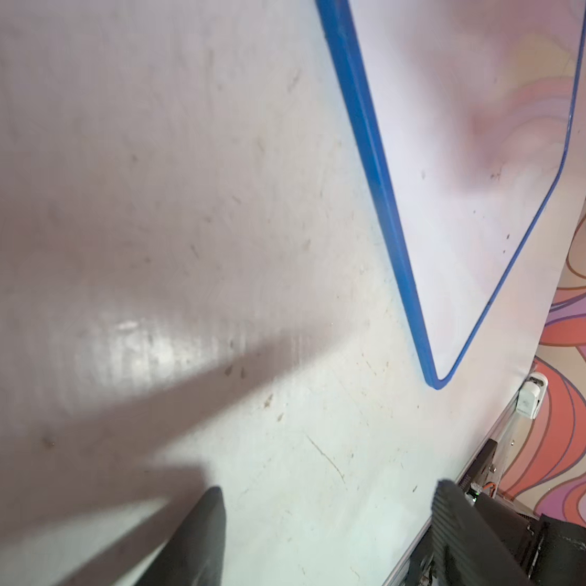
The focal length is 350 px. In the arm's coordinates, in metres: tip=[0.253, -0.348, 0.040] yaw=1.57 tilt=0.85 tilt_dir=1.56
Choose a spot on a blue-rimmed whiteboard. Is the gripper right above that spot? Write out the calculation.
Blue-rimmed whiteboard: pixel (458, 75)
Spot straight below the gripper: (257, 458)
Offset right in the image ~ 0.094 m
Offset up in the image ~ 0.100 m
Image right, in the arm's axes = (cos(yaw), sin(yaw)) = (cos(1.57), sin(1.57)) = (0.001, 1.000)
Image up, in the arm's axes = (-sin(yaw), cos(yaw)) = (-1.000, 0.001)
Move = offset right * image right + offset up * image up = 0.094 * (0.001, 1.000) + 0.100 * (-1.000, 0.001) = (-0.100, 0.094) m
New position = tip + move = (0.253, -0.348) + (-0.100, 0.094) = (0.153, -0.254) m
Length of the move = sqrt((-0.100)**2 + 0.094**2) = 0.137 m
Lined up (within 0.02 m)? 0.137 >= 0.02, so no
